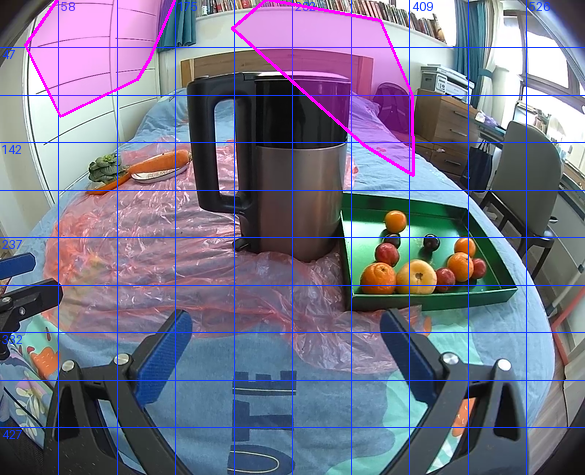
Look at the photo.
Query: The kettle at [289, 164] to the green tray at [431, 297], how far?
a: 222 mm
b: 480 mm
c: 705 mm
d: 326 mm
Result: a
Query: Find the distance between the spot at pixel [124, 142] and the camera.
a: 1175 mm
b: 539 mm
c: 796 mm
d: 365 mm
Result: a
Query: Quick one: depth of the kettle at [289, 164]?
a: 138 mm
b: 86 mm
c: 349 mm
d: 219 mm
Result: d
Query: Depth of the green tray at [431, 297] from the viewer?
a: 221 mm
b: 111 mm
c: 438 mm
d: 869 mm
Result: a
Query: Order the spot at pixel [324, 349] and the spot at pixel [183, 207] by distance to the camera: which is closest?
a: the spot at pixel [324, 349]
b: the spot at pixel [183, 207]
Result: a
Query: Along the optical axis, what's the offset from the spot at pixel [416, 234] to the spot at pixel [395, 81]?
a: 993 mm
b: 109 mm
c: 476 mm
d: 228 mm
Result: a
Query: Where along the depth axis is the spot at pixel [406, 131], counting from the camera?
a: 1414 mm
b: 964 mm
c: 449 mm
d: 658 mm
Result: a
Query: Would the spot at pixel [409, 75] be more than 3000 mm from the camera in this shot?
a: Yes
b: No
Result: b
